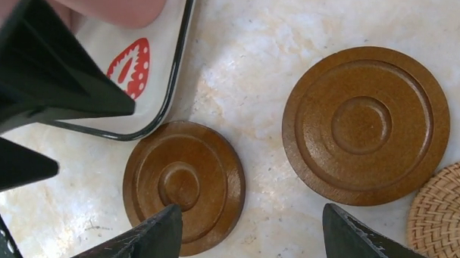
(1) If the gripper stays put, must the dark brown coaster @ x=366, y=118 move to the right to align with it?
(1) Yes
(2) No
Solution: (2)
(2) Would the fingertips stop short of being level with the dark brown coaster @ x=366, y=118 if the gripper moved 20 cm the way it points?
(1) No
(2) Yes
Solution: (1)
